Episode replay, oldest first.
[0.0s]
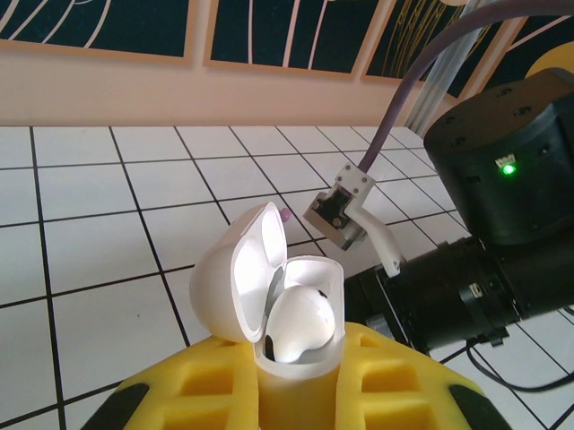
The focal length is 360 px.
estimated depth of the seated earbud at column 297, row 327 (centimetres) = 7.7
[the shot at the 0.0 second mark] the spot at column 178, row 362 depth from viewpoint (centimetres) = 6.8
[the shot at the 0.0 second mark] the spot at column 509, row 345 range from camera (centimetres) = 42.8
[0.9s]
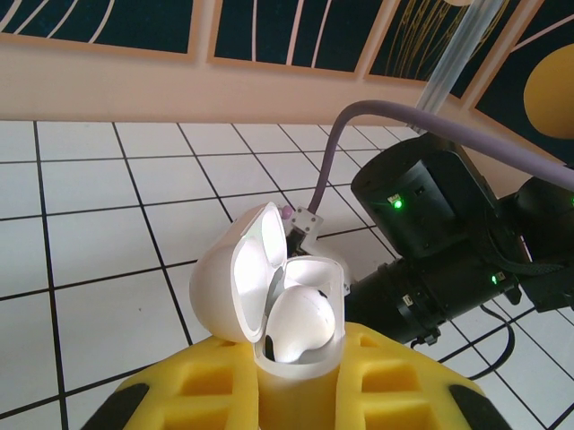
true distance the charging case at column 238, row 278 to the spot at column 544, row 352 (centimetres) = 51.2
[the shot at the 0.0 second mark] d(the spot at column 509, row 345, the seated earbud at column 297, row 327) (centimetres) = 46.3
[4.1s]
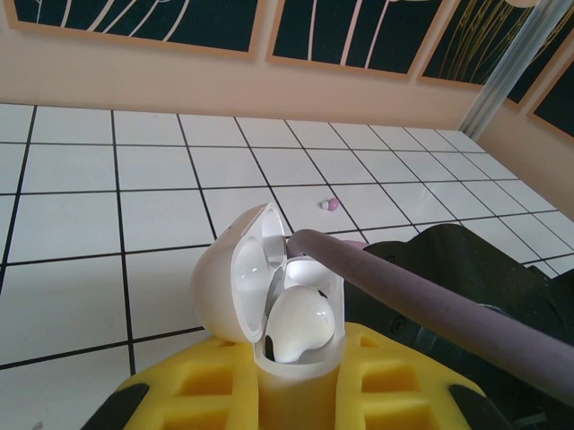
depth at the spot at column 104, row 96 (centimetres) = 54.0
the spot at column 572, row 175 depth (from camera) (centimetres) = 73.0
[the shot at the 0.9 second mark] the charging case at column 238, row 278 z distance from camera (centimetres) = 7.7
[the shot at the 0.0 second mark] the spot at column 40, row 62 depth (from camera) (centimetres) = 45.2
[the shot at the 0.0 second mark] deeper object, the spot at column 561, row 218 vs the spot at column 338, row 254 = spot at column 338, row 254
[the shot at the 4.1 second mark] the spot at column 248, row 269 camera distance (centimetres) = 8.5
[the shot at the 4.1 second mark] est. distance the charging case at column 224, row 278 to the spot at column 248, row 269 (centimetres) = 1.5
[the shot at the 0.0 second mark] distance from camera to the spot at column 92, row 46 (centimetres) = 46.9
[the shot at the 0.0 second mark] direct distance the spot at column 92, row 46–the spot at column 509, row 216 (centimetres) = 52.5
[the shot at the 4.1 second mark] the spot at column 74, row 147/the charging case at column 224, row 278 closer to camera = charging case at column 224, row 278
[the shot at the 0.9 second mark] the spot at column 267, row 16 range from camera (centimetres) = 56.1
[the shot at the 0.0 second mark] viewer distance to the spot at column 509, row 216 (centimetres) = 16.4
